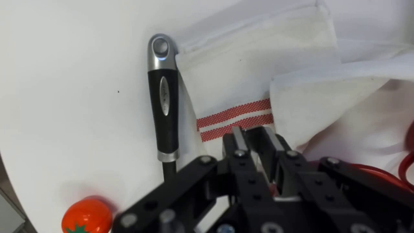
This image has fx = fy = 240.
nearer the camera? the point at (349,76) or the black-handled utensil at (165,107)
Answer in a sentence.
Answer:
Of the point at (349,76) and the black-handled utensil at (165,107), the one in front from the camera's view is the point at (349,76).
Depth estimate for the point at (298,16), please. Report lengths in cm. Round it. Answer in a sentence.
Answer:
The distance between the lens and the point at (298,16) is 19 cm.
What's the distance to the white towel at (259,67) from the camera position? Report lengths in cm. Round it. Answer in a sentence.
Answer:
The white towel at (259,67) lies at roughly 21 cm from the camera.
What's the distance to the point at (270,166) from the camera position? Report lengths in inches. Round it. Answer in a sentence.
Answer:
The estimated depth of the point at (270,166) from the camera is 6 in.
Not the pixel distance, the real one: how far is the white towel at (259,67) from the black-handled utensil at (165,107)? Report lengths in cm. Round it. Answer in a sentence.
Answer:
A straight line from the white towel at (259,67) to the black-handled utensil at (165,107) would be 10 cm long.
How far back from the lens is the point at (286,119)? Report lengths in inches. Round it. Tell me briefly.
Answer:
The point at (286,119) sits 8 in from the camera.
